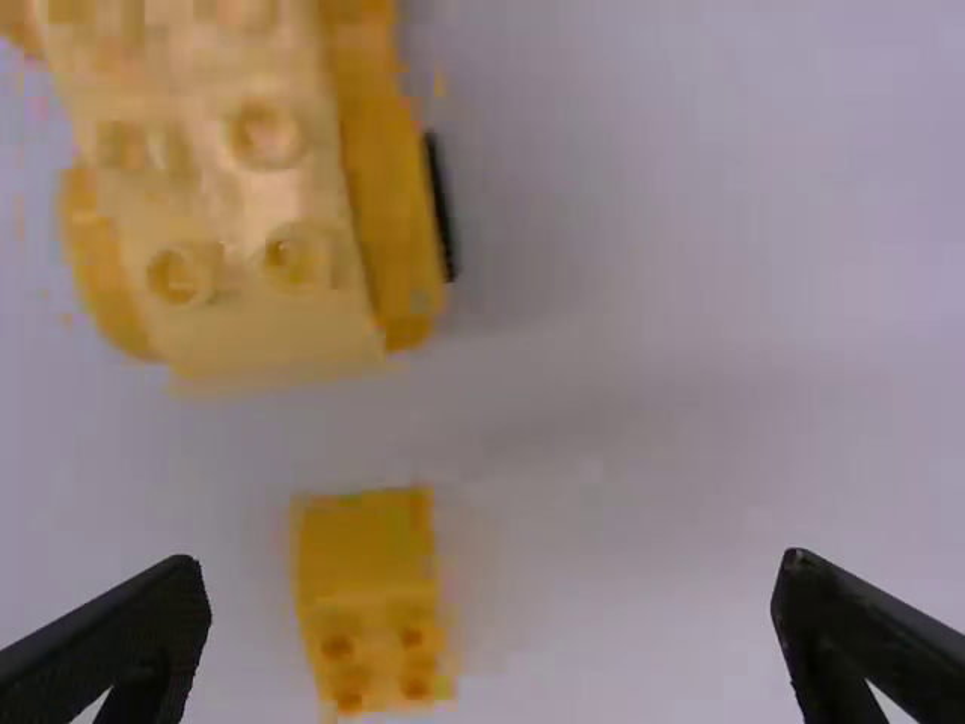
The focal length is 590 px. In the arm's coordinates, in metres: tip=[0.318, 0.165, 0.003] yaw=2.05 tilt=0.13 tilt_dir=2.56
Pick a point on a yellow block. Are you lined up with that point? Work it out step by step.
Yellow block: pixel (367, 604)
Spot straight below the gripper: (468, 459)
Error right in the picture ≈ -0.022 m
Error up in the picture ≈ -0.018 m
Picture right, in the arm's axes = (cos(yaw), sin(yaw)) = (cos(2.05), sin(2.05)) = (-0.461, 0.887)
Picture up, in the arm's axes = (-sin(yaw), cos(yaw)) = (-0.887, -0.461)
Move = error right * picture right + error up * picture up = -0.022 * (-0.461, 0.887) + (-0.018) * (-0.887, -0.461) = (0.026, -0.011) m
New position = tip + move = (0.318, 0.165) + (0.026, -0.011) = (0.344, 0.154) m
Distance to move = sqrt(0.026^2 + (-0.011)^2) = 0.028 m
Lined up (within 0.02 m)? 0.028 >= 0.02, so no
